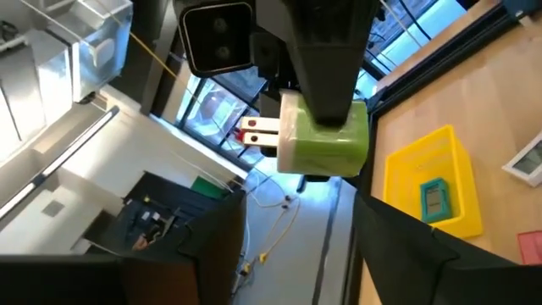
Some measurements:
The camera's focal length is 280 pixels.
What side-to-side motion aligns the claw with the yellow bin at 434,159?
9.3 inches right
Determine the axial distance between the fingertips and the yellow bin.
11.7 inches
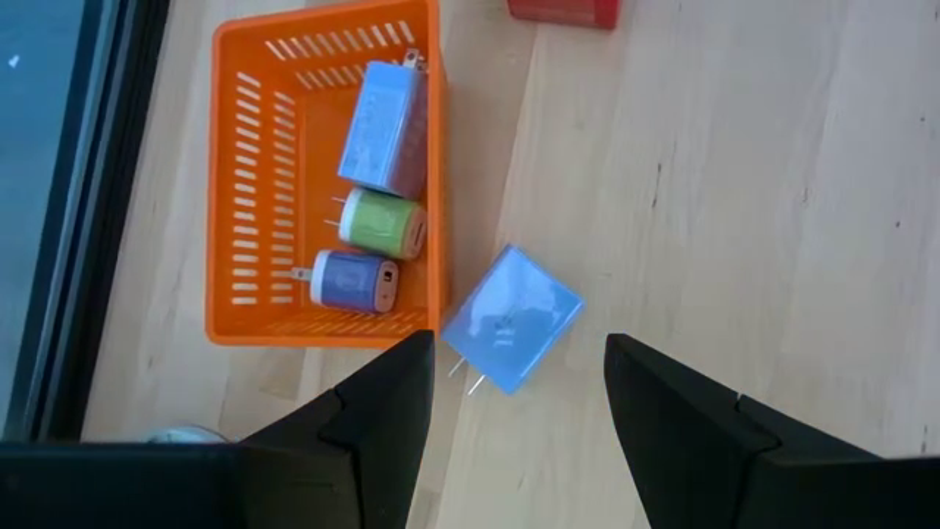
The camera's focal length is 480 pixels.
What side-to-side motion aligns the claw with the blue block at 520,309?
0.4 inches right
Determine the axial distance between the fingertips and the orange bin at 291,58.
6.7 inches
